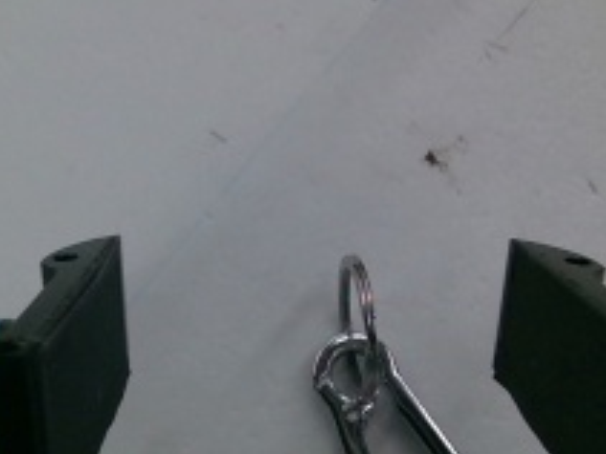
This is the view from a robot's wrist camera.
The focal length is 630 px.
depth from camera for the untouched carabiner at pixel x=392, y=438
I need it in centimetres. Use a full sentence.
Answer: From the lens, the untouched carabiner at pixel x=392, y=438 is about 13.6 centimetres away.
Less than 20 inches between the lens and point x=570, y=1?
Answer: yes
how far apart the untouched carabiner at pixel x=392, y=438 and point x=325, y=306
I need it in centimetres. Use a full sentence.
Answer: The direct distance between the untouched carabiner at pixel x=392, y=438 and point x=325, y=306 works out to 3.3 centimetres.
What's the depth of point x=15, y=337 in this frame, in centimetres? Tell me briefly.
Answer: Point x=15, y=337 sits 7.1 centimetres from the camera.
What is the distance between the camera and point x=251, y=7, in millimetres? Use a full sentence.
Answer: Seen from the camera, point x=251, y=7 lies at a depth of 190 millimetres.
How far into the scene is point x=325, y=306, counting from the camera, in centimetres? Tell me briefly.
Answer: The range from the camera to point x=325, y=306 is 14.9 centimetres.
